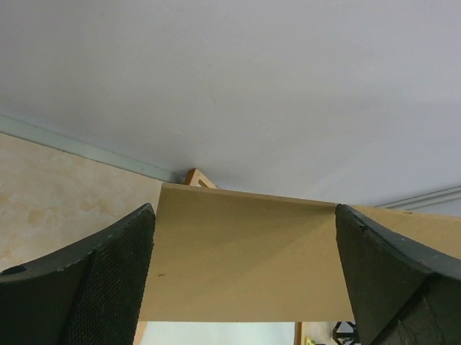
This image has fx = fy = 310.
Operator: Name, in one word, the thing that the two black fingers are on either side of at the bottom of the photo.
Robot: Board
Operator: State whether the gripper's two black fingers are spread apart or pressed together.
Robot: The two black fingers are spread apart.
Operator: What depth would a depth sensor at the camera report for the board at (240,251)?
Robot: ~17.9 cm
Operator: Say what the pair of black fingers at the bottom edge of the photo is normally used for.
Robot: They are normally used for gripping and holding objects.
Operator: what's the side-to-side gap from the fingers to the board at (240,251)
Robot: 0.4 cm to the left
